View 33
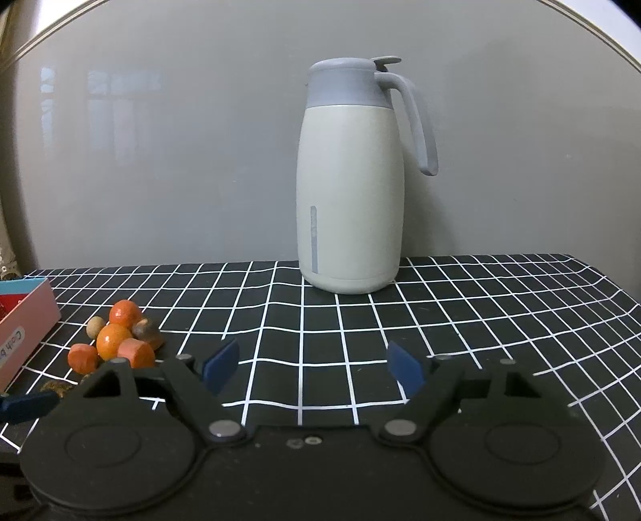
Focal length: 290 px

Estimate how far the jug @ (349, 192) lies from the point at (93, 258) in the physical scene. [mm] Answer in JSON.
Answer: {"answer_mm": 504}
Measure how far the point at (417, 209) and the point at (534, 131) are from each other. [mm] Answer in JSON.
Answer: {"answer_mm": 271}
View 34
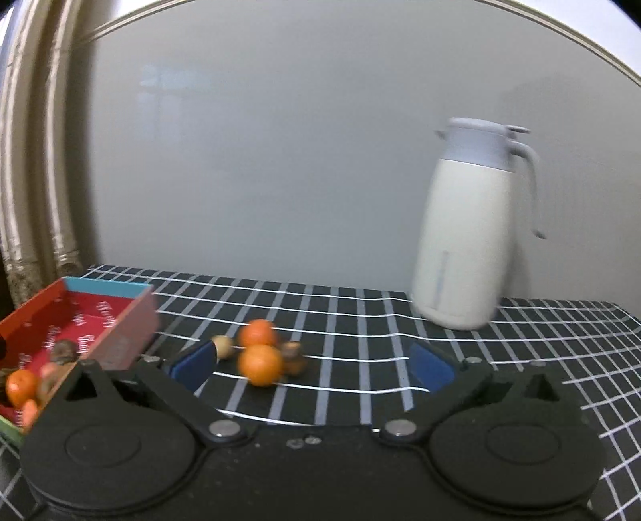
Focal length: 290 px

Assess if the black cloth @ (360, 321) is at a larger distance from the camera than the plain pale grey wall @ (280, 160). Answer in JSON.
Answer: {"answer": false}
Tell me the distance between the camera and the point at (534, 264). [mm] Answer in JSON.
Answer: {"answer_mm": 418}
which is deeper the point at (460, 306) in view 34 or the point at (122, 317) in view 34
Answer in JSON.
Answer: {"answer": "point at (460, 306) in view 34"}
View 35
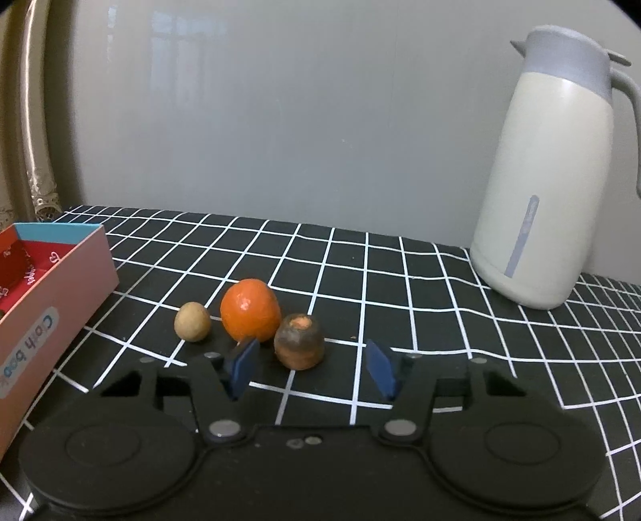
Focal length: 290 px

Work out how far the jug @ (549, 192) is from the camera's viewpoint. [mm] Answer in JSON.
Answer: {"answer_mm": 176}
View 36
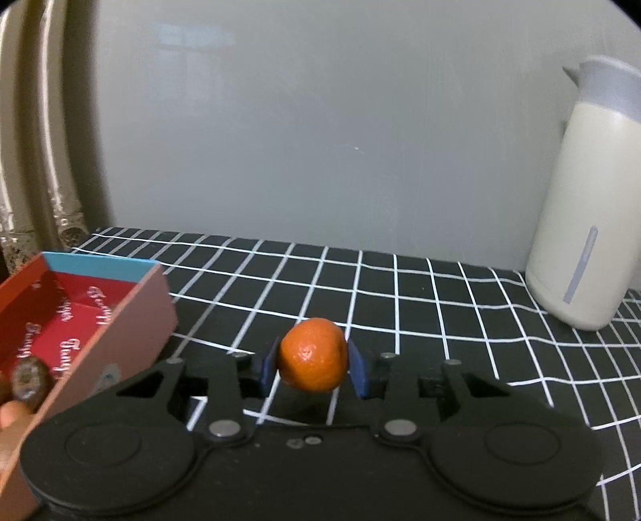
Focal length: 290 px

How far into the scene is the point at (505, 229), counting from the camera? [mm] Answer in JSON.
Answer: {"answer_mm": 312}
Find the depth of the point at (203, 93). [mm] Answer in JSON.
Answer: {"answer_mm": 316}
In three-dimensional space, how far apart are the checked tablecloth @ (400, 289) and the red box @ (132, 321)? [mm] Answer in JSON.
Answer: {"answer_mm": 220}
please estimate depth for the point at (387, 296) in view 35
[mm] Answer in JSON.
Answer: {"answer_mm": 237}
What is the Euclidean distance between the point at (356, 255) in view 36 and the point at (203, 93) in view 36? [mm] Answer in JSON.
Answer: {"answer_mm": 283}
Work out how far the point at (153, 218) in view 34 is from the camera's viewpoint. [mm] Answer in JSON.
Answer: {"answer_mm": 514}
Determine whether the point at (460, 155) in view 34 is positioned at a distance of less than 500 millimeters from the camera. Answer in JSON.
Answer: {"answer": true}
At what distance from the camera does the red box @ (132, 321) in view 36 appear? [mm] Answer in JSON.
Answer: {"answer_mm": 149}
